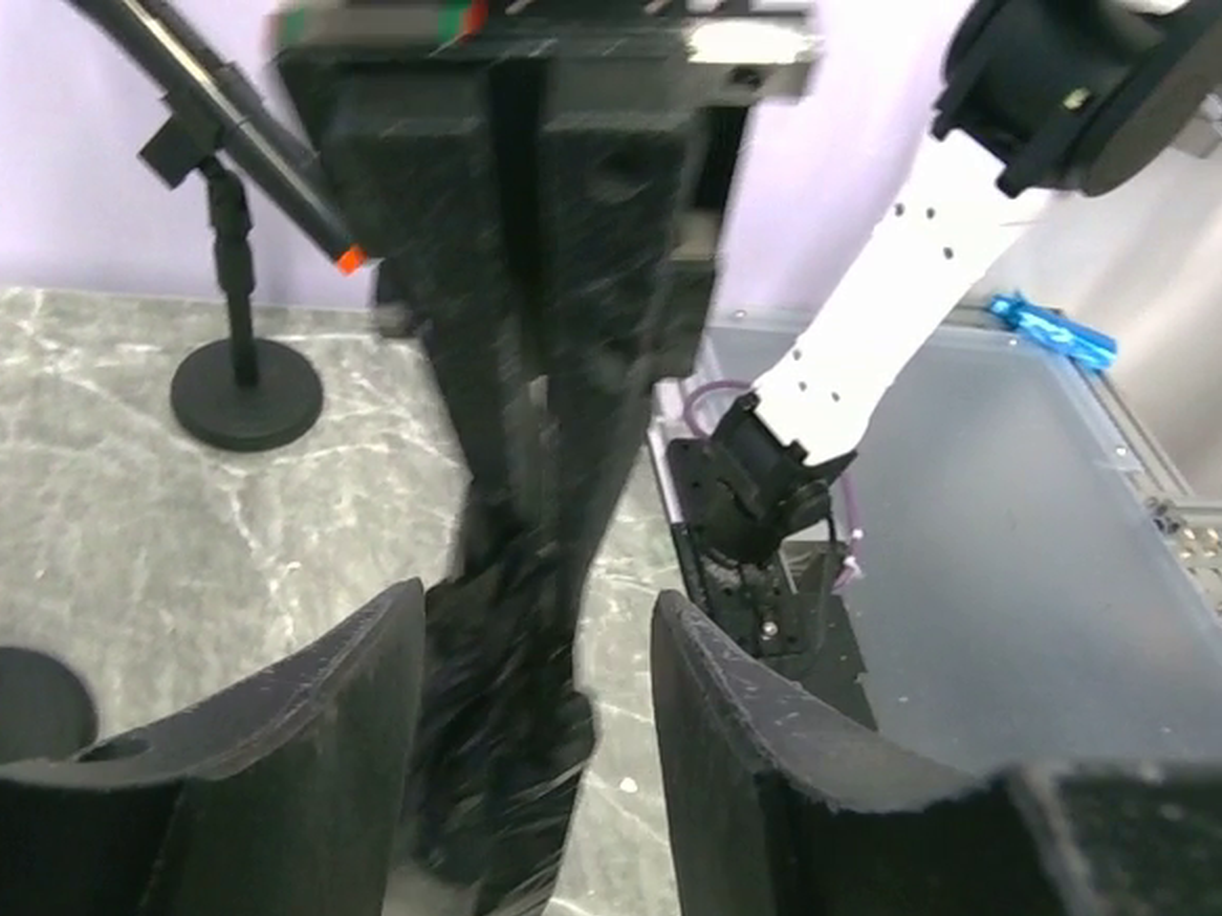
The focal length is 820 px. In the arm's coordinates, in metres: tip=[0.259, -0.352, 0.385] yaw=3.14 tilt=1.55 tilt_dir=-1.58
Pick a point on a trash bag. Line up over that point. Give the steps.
Trash bag: at (504, 743)
Spot straight below the gripper: (522, 654)
Offset right in the picture ≈ -0.001 m
Offset up in the picture ≈ -0.012 m
Picture right, in the arm's axes = (cos(yaw), sin(yaw)) = (cos(3.14), sin(3.14)) = (-1.000, 0.002)
Picture up, in the arm's axes = (-sin(yaw), cos(yaw)) = (-0.002, -1.000)
Move = offset right × picture right + offset up × picture up = -0.001 × (-1.000, 0.002) + (-0.012) × (-0.002, -1.000) = (0.001, 0.012) m
Target = tip + move = (0.259, -0.352) + (0.001, 0.012) = (0.260, -0.340) m
Length of the move = √(0.001² + 0.012²) = 0.012 m
Already lined up (within 0.02 m)? 0.012 < 0.02, so yes
